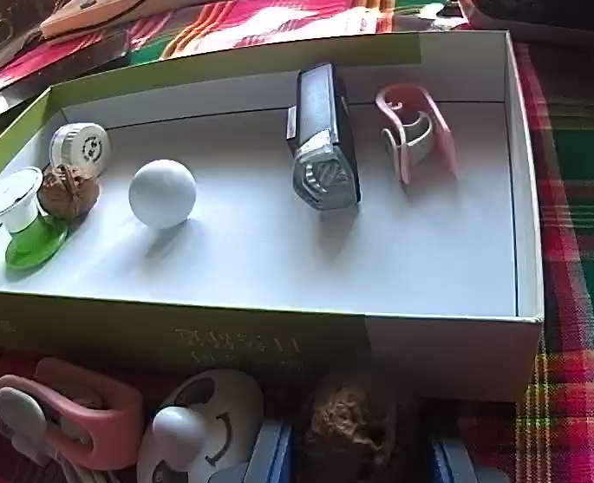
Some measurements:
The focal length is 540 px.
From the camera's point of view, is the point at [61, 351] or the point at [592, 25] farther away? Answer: the point at [592, 25]
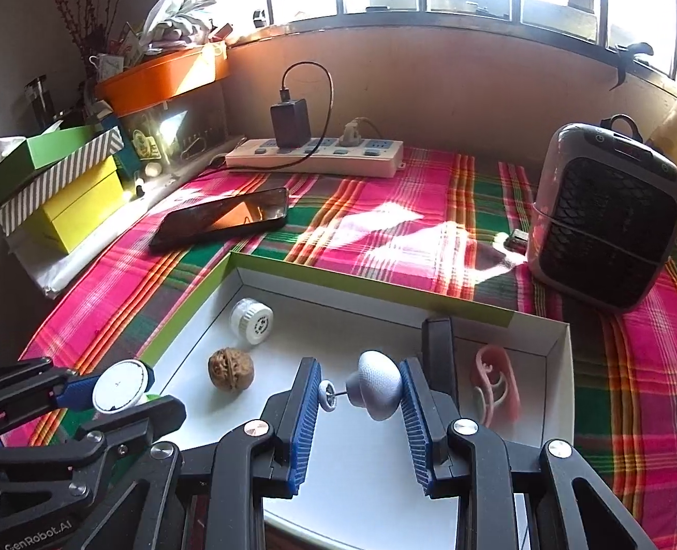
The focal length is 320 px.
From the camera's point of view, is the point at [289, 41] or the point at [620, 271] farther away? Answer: the point at [289, 41]
